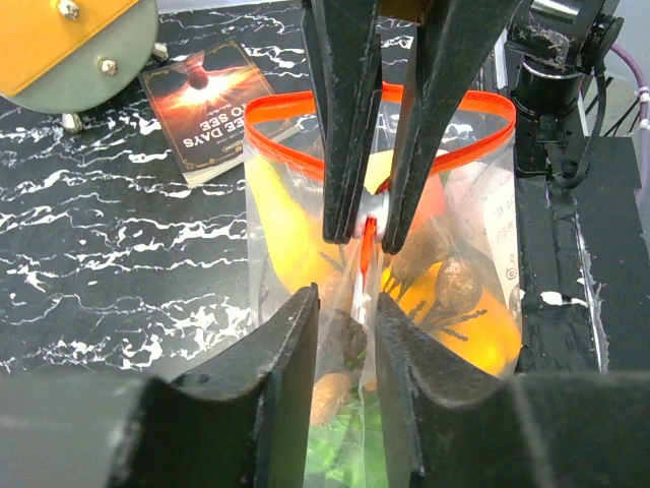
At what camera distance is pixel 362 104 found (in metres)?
0.103

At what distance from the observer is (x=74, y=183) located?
55.8 cm

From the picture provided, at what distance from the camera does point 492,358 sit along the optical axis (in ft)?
0.690

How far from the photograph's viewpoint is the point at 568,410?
30 millimetres

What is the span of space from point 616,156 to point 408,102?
41.3 centimetres

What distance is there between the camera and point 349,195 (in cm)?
11.8

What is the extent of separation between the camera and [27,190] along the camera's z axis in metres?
0.568

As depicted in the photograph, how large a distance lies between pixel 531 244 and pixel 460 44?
1.145ft

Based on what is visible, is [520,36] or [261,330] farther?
[520,36]

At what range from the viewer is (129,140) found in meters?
0.574

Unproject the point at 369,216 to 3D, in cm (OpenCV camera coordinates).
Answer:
(1.3, -0.8, 12.4)

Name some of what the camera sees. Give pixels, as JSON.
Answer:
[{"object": "zipper", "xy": [480, 102]}]

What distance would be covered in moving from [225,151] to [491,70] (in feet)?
1.072

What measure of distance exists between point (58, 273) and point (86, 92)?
0.765ft

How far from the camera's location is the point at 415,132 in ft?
0.349

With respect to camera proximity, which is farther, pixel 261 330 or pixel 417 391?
pixel 261 330

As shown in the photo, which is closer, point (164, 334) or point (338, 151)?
point (338, 151)

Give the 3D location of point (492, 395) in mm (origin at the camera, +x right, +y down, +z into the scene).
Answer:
(14, 13, 36)
